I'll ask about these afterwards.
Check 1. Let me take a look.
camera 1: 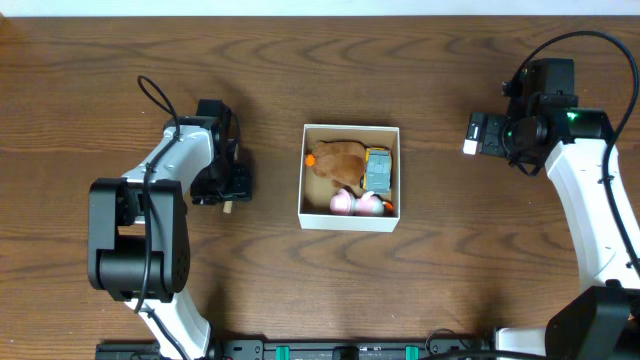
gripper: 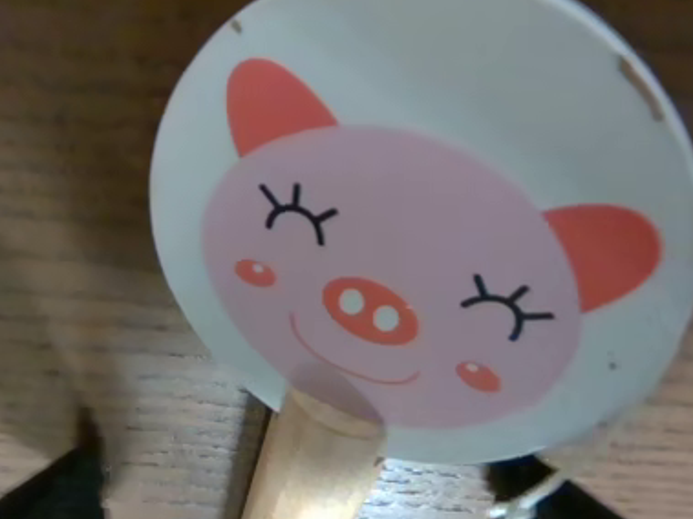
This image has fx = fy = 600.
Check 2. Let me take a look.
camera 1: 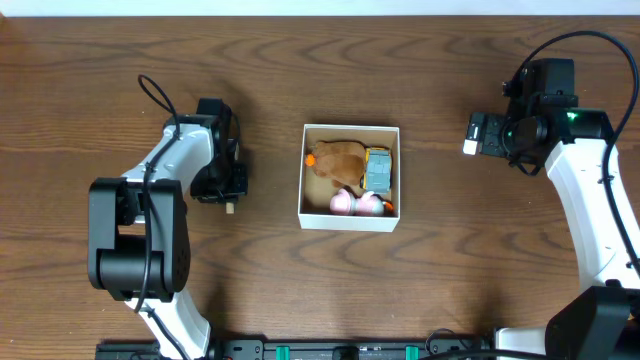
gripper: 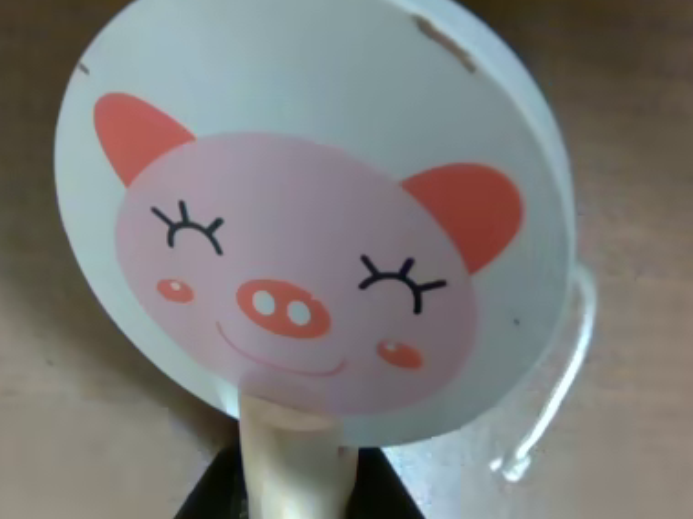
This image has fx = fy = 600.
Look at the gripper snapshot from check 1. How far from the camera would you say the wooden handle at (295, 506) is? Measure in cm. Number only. 7.1
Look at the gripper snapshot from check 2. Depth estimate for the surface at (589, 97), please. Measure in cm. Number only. 6.8
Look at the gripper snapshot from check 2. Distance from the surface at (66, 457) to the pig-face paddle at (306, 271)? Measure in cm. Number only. 6.5
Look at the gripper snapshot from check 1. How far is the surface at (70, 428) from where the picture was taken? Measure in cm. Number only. 8.7
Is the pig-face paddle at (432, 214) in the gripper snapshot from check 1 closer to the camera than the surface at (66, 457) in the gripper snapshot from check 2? Yes
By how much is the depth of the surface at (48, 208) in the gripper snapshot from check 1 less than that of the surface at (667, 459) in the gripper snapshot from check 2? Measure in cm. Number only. 3.5
